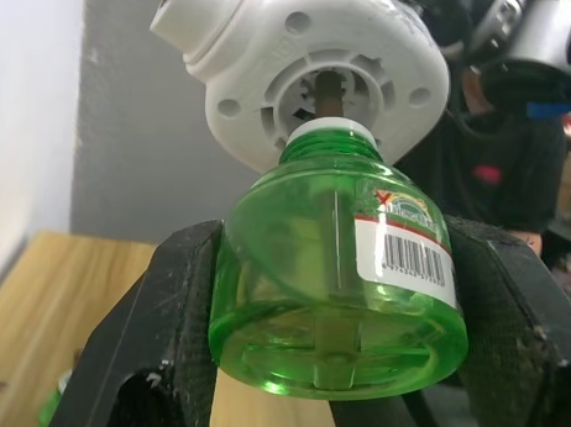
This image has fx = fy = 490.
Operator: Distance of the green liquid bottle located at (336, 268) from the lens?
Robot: approximately 6.7 centimetres
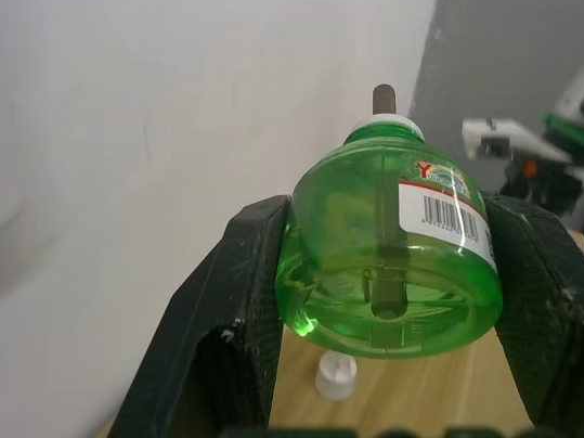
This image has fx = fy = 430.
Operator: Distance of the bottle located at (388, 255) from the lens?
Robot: approximately 6.8 centimetres
